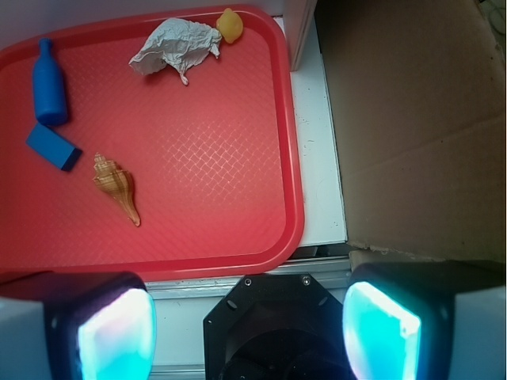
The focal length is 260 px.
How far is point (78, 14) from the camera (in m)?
0.287
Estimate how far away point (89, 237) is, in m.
0.287
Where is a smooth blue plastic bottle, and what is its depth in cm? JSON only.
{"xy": [48, 84], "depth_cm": 28.5}
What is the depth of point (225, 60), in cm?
30.4
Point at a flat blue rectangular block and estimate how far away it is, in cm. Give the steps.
Position in the image: (54, 147)
Edge pixels: (44, 159), (61, 136)
Size in pixels = sqrt((61 - 44)^2 + (159 - 136)^2) = 29 px
True size: about 3.2 cm
Depth = focal length * true size / size in pixels = 260 * 3.2 / 29 = 28.7 cm
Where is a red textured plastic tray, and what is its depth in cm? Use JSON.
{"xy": [223, 191], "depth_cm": 29.2}
